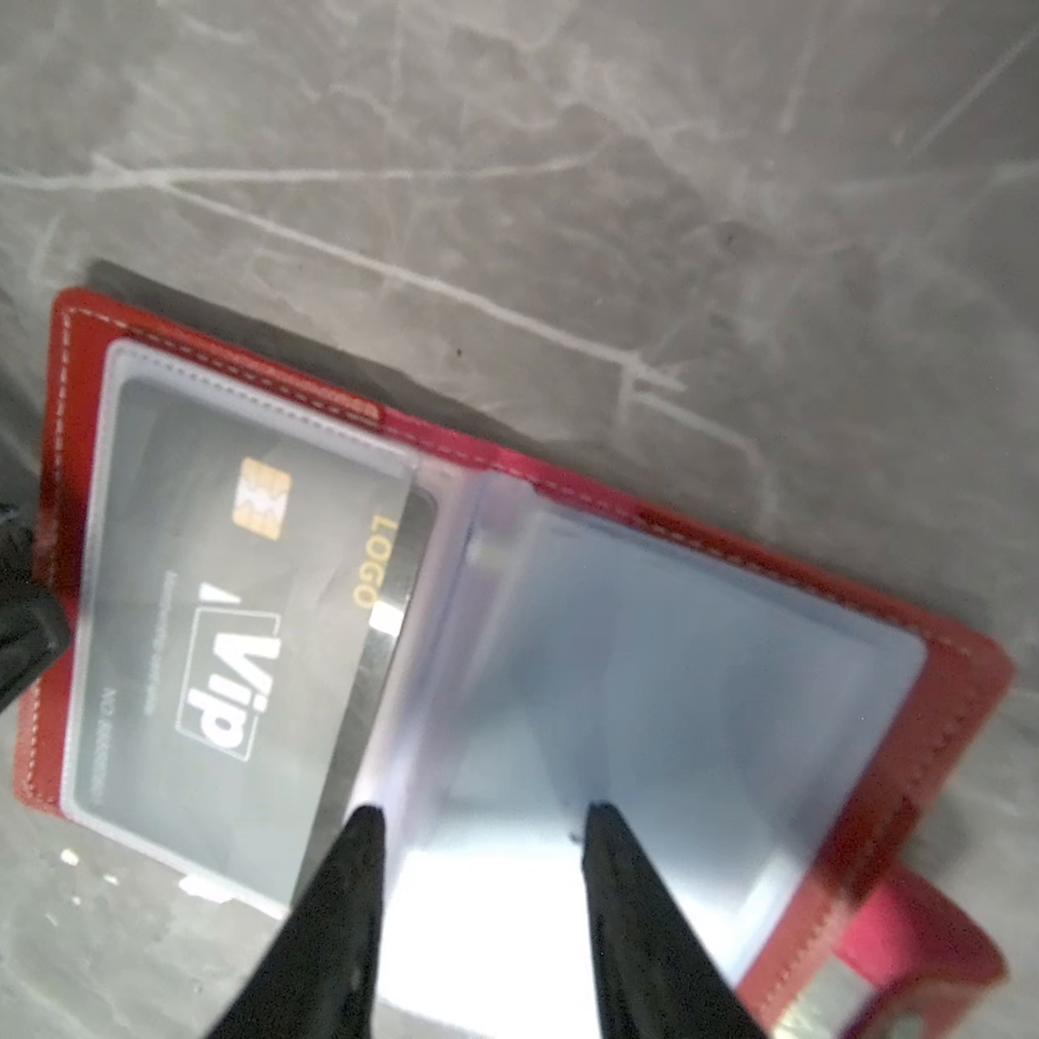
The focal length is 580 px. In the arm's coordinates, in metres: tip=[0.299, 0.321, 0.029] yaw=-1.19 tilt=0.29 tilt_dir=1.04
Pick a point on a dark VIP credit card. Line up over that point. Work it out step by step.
Dark VIP credit card: at (240, 612)
Where the gripper would land: (481, 787)
Error right in the image: about -0.044 m
Error up in the image: about 0.030 m
Image right, in the arm's axes = (cos(yaw), sin(yaw)) = (cos(-1.19), sin(-1.19)) = (0.372, -0.928)
Image up, in the arm's axes = (-sin(yaw), cos(yaw)) = (0.928, 0.372)
Move = error right * image right + error up * image up = -0.044 * (0.372, -0.928) + 0.030 * (0.928, 0.372) = (0.011, 0.052) m
Target = tip + move = (0.299, 0.321) + (0.011, 0.052) = (0.310, 0.373) m
Length of the move = sqrt(0.011^2 + 0.052^2) = 0.053 m
Lined up before the move (within 0.02 m)? 0.053 >= 0.02, so no
